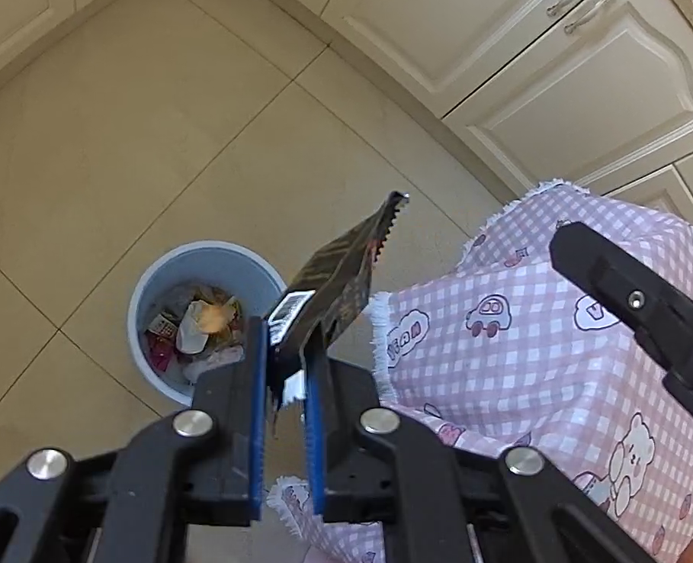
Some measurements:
How far into the scene is the point at 677,201, counting from the camera?
Answer:
35.5 inches
What distance is the dark snack wrapper at 341,268 from the camera at?
Answer:
5.2 inches
Range to the point at 139,65?
Answer:
35.7 inches
Find the depth of the pink checked cloth at 543,336.
Answer:
16.4 inches
For the point at 342,542 and the pale blue bin at 154,283, which is farther from the camera?
Answer:
the pale blue bin at 154,283
